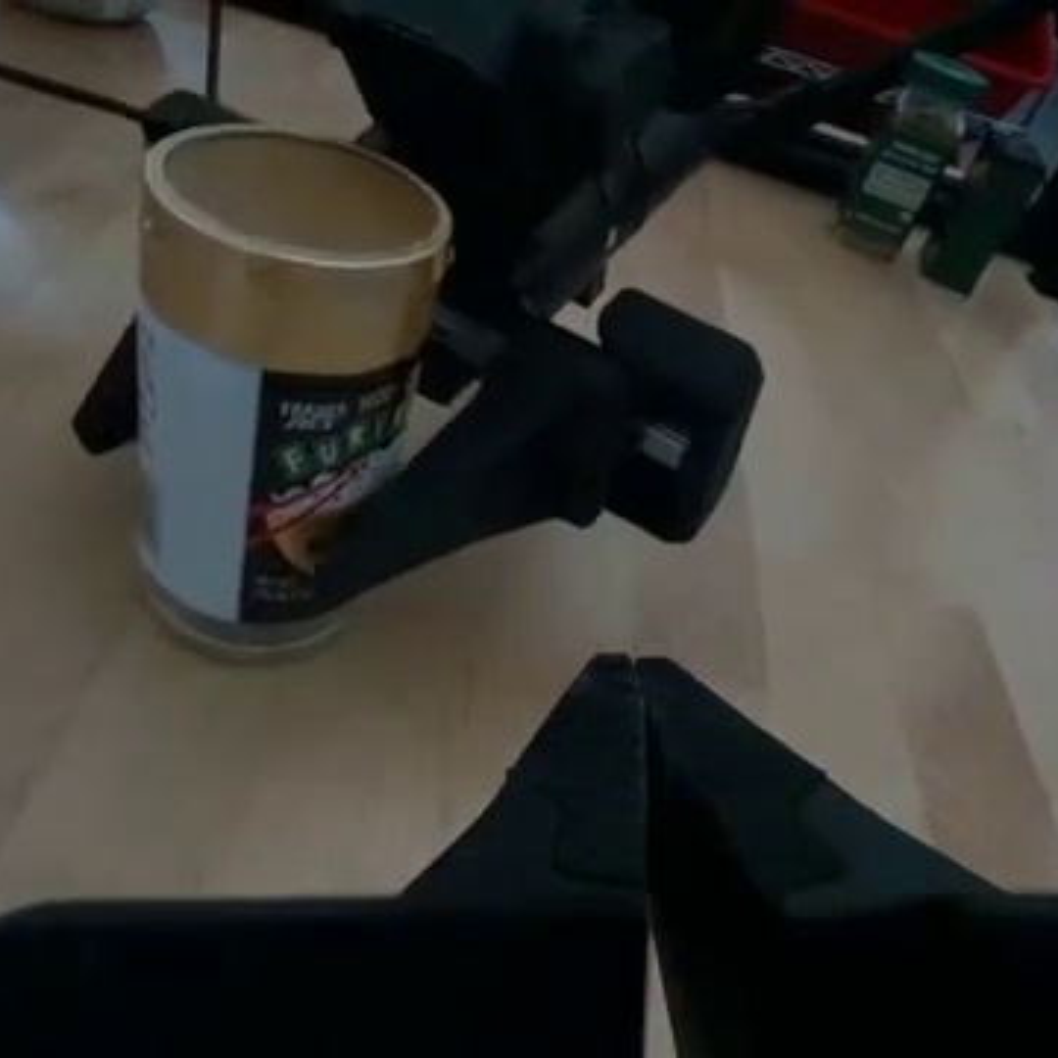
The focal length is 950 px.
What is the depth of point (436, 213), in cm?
19.9
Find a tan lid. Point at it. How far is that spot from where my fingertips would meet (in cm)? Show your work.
Where the fingertips would meet: at (644, 703), depth ≈ 11.0 cm
Tan lid: at (286, 265), depth ≈ 17.2 cm
Forward = object depth - fingertip depth = 17.2 - 11.0 = 6.2 cm
Right of the fingertips ≈ -5.9 cm
Down from the fingertips ≈ -6.8 cm
Distance = √(forward² + right² + down²) = √(6.2² + (-5.9)² + (-6.8)²) = 10.9 cm
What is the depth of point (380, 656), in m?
0.251
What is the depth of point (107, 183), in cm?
39.2
